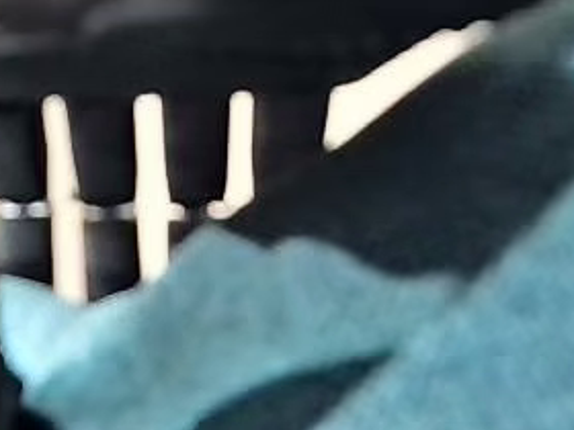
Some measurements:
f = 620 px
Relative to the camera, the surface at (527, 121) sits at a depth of 9.0cm.
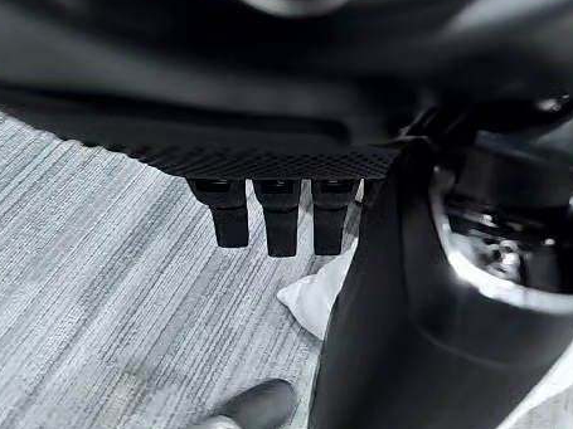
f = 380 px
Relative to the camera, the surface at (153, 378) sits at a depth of 57.9cm.
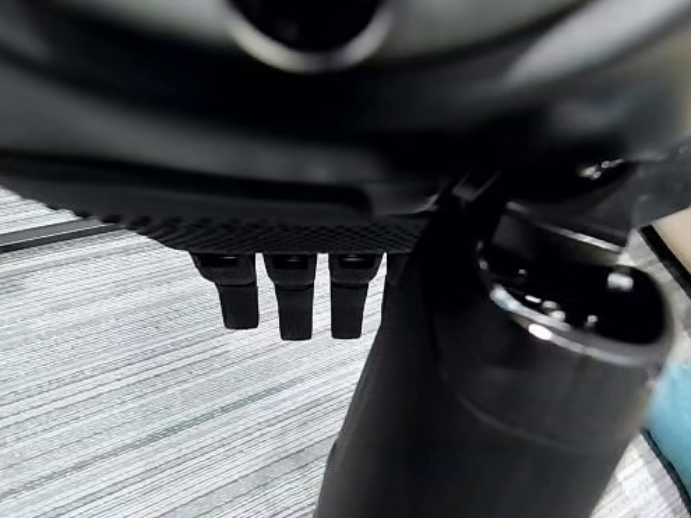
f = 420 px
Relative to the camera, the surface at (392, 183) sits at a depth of 6.3cm.
